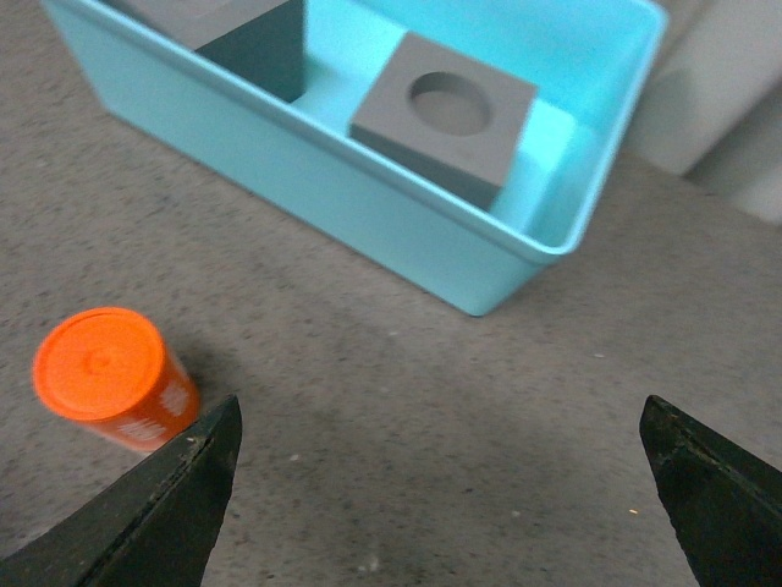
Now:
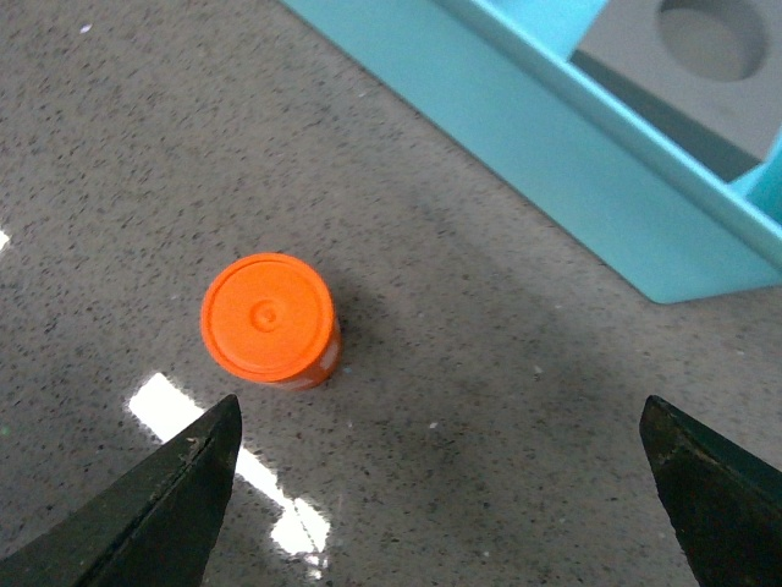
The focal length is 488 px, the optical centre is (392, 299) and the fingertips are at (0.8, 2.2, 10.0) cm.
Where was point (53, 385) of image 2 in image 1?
out of view
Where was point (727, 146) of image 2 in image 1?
[476, 179]
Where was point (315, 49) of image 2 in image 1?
[152, 151]
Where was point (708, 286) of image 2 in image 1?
[501, 292]
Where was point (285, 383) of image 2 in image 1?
[126, 423]
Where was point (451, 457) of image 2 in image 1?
[316, 484]
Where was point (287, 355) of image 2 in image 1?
[121, 392]
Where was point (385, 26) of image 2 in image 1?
[203, 124]
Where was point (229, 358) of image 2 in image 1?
[63, 405]
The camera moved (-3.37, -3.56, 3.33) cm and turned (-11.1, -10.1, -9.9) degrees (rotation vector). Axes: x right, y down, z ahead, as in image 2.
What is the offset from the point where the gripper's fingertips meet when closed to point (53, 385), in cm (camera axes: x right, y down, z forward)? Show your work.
In image 1: out of view, so can't triangulate
Depth by eye ≈ 23.0 cm
Right of the camera ≈ -16.2 cm
Down from the camera ≈ 4.1 cm
Offset = (right, down, depth) - fingertips = (-16.2, 4.1, 23.0) - (0.8, 2.2, 10.0) = (-17.0, 1.9, 13.0) cm
Between the fingers? no
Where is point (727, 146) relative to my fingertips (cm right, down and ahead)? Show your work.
In image 1: (476, 179)
Lens distortion: small
With the camera's turn undone = (476, 179) rotated by (11.1, 10.1, 9.9) degrees = (609, 90)
Shift in x = 609 - 727 = -118 px
Pixels from centre = 609 - 392 = 217 px
Depth = (focal length · move right - pixels from centre · move ahead) / shift = (488 · (-3.37) - 217 · 3.33) / (-118) = (-1644.56 - 722.61) / (-118) = -2367.17 / (-118) = 20.1 cm
Right of the camera ≈ 14.0 cm
Down from the camera ≈ -6.4 cm
Offset = (right, down, depth) - fingertips = (14.0, -6.4, 20.1) - (0.8, 2.2, 10.0) = (13.2, -8.6, 10.1) cm
Between the fingers? no
